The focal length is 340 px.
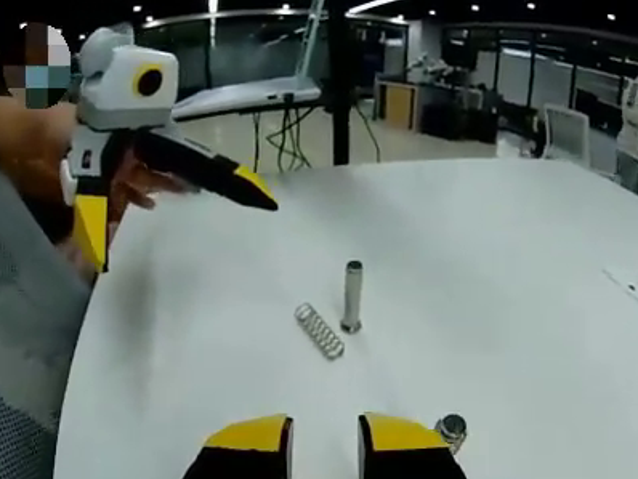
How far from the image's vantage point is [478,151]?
4.034 metres

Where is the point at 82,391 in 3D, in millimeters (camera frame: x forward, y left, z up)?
(186, 174, -108)

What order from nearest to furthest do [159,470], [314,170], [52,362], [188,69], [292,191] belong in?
[159,470]
[52,362]
[292,191]
[314,170]
[188,69]

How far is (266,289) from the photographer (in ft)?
0.994

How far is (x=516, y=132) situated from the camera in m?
4.287

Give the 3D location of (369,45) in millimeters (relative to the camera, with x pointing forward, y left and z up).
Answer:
(5196, -879, 3397)

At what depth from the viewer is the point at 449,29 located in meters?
4.994

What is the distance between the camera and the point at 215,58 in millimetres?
4683

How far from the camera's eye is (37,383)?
6.96 inches

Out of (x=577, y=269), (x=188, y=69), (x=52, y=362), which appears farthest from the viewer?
(x=188, y=69)

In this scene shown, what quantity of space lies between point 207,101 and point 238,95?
0.050 metres

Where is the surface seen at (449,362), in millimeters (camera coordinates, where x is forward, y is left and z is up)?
(221, -95, -87)

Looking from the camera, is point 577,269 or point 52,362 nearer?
point 52,362

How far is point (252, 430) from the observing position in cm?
8.8

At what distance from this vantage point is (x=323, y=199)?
49.5cm

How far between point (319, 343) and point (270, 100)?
362 millimetres

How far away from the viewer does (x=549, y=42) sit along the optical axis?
3728 millimetres

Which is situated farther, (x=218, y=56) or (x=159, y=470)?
(x=218, y=56)

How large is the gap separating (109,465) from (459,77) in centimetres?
572.8

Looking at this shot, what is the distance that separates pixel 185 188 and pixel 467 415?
0.953 feet

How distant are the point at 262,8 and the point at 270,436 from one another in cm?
590.6

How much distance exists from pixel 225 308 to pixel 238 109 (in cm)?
31.8

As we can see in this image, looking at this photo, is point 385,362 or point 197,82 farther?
point 197,82
